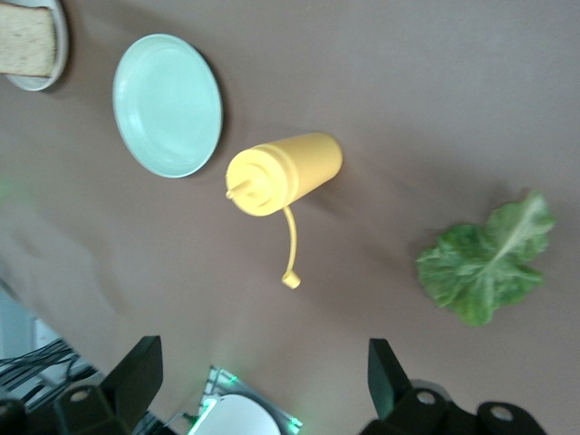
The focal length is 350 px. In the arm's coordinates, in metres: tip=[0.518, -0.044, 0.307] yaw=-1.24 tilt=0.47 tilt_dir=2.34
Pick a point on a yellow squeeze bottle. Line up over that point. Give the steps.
Yellow squeeze bottle: pixel (273, 174)
Spot straight below the gripper: (385, 196)
Error right in the picture ~ -0.072 m
Error up in the picture ~ 0.051 m
Picture right, in the arm's axes = (cos(yaw), sin(yaw)) = (cos(-1.24), sin(-1.24)) = (0.325, -0.946)
Picture up, in the arm's axes = (-sin(yaw), cos(yaw)) = (0.946, 0.325)
Move = error right * picture right + error up * picture up = -0.072 * (0.325, -0.946) + 0.051 * (0.946, 0.325) = (0.025, 0.085) m
New position = tip + move = (0.518, -0.044) + (0.025, 0.085) = (0.543, 0.041) m
Length of the move = sqrt(0.025**2 + 0.085**2) = 0.089 m
Lined up before the move (within 0.02 m)? 0.089 >= 0.02, so no
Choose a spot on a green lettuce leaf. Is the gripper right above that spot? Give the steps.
Green lettuce leaf: pixel (474, 274)
Spot straight below the gripper: (385, 196)
Error right in the picture ~ 0.110 m
Error up in the picture ~ -0.076 m
Picture right, in the arm's axes = (cos(yaw), sin(yaw)) = (cos(-1.24), sin(-1.24)) = (0.325, -0.946)
Picture up, in the arm's axes = (-sin(yaw), cos(yaw)) = (0.946, 0.325)
Move = error right * picture right + error up * picture up = 0.110 * (0.325, -0.946) + (-0.076) * (0.946, 0.325) = (-0.036, -0.129) m
New position = tip + move = (0.518, -0.044) + (-0.036, -0.129) = (0.482, -0.173) m
Length of the move = sqrt((-0.036)**2 + (-0.129)**2) = 0.134 m
Lined up (within 0.02 m)? 0.134 >= 0.02, so no
